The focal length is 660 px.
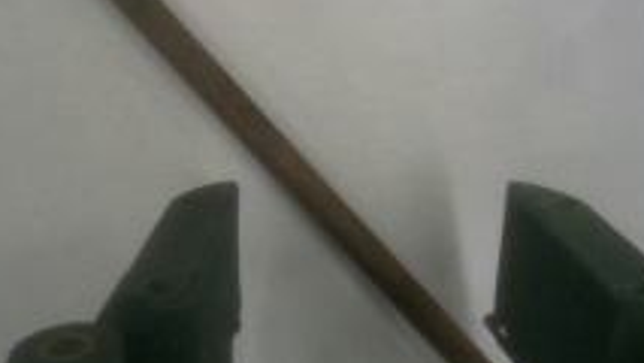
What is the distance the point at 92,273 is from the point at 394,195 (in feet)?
0.190

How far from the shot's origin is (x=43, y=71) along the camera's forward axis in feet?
0.395

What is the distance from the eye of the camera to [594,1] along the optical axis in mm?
131

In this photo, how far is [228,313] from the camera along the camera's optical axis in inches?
3.53

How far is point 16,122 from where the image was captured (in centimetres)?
12.0

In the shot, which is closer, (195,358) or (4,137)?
(195,358)

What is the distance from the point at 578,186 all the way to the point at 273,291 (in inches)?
2.45

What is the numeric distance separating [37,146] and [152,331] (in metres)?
0.066

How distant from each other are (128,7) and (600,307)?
9.5 cm

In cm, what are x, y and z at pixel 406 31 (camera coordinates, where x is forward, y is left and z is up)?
(12.7, -1.6, 2.9)

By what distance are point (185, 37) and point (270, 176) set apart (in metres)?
0.030

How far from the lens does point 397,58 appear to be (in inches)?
4.98

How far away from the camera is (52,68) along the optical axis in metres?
0.121

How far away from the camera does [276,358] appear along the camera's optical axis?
0.398ft

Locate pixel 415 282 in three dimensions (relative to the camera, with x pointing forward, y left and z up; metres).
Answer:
(0.123, -0.017, -0.019)

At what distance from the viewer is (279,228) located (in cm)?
12.3

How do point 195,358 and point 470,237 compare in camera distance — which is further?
point 470,237

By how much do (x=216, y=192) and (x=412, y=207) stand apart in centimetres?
4.5

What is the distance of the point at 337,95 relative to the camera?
125 millimetres

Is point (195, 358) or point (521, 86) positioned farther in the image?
point (521, 86)

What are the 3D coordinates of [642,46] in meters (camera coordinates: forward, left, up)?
(0.131, -0.063, 0.027)
